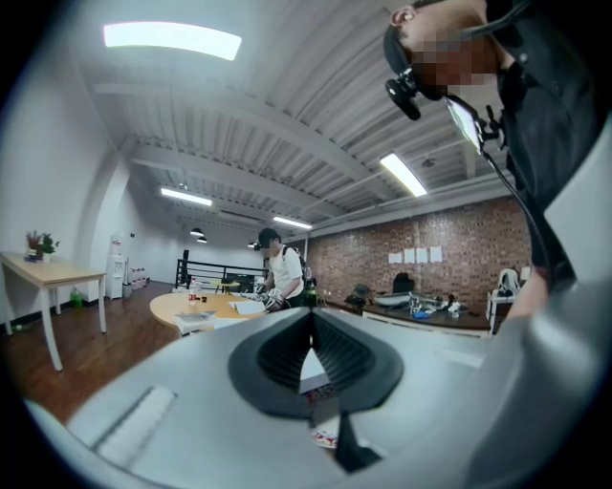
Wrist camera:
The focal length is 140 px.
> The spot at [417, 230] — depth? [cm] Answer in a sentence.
Along the camera's viewing axis, the spot at [417, 230] is 261.3 cm out.
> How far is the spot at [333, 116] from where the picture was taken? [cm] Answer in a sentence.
The camera sees the spot at [333, 116] at a depth of 144.7 cm.
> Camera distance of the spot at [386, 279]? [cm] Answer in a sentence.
The estimated depth of the spot at [386, 279] from the camera is 297.4 cm.
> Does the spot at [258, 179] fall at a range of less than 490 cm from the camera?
yep
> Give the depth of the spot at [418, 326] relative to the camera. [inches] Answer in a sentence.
The spot at [418, 326] lies at roughly 35.8 in from the camera.
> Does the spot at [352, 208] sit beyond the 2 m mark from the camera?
yep
